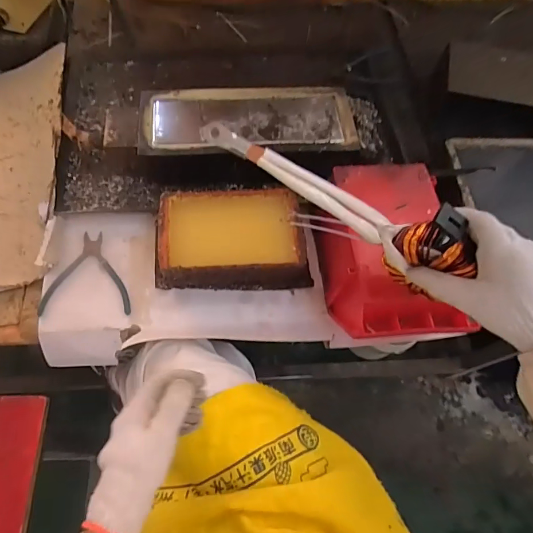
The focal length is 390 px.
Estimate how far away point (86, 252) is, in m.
0.590
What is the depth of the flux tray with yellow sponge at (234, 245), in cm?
58.1
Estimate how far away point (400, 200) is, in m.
0.484
